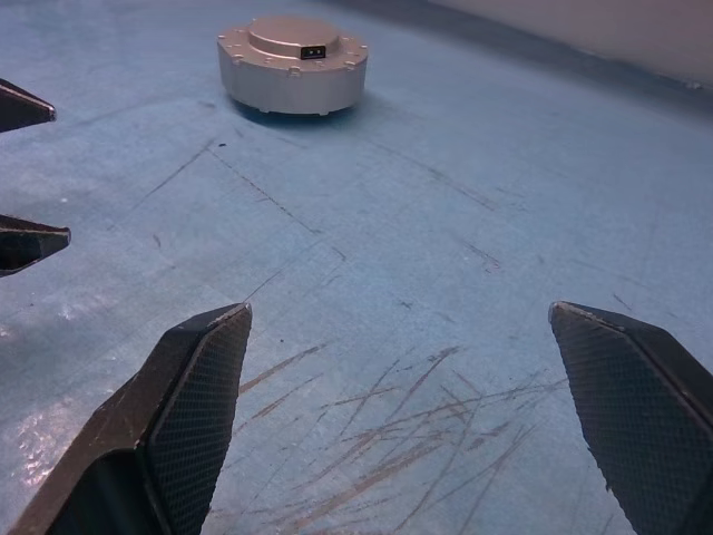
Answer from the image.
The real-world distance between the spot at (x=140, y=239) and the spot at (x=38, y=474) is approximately 97 millimetres.
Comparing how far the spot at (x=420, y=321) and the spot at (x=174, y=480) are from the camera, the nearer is the spot at (x=174, y=480).
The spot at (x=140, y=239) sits 183 millimetres from the camera.
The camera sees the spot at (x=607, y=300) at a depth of 187 millimetres.
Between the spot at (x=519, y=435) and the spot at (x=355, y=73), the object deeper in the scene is the spot at (x=355, y=73).
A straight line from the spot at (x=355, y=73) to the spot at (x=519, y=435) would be 223 millimetres long.
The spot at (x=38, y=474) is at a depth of 113 millimetres.
